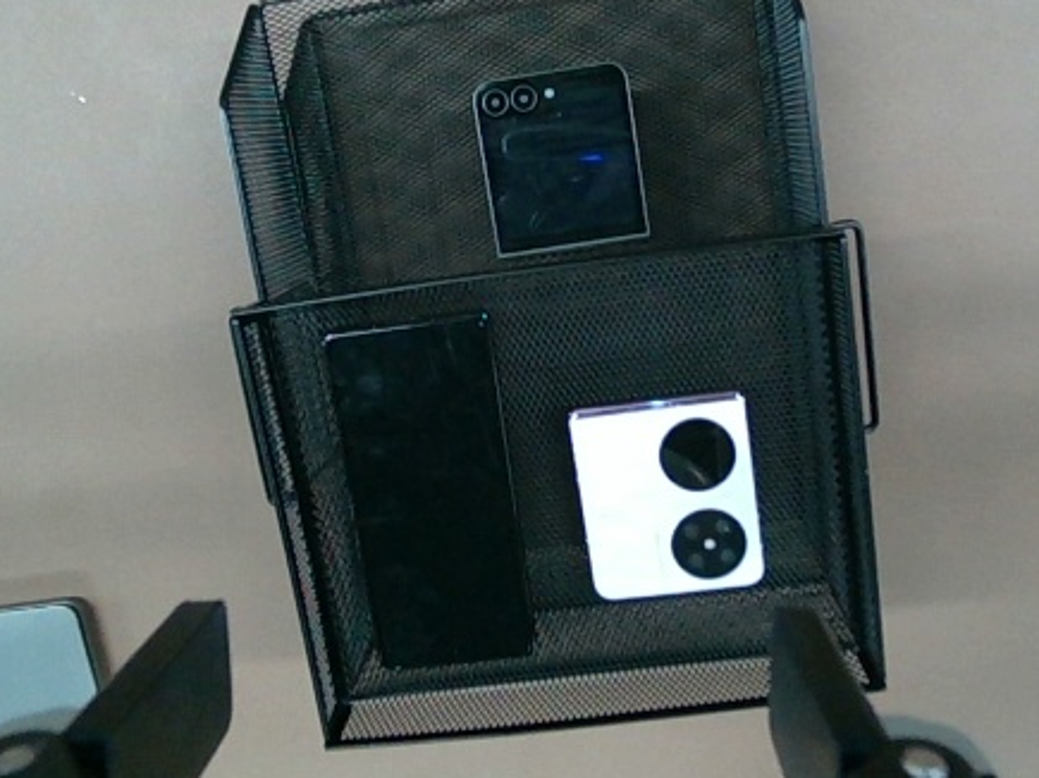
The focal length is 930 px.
Am I right that the black phone at <412, 387> is wider than 0.2 meters? (yes/no)
Answer: no
Tell me how far into the scene the black phone at <412, 387> sits, measured from the camera.
Answer: 0.399 meters
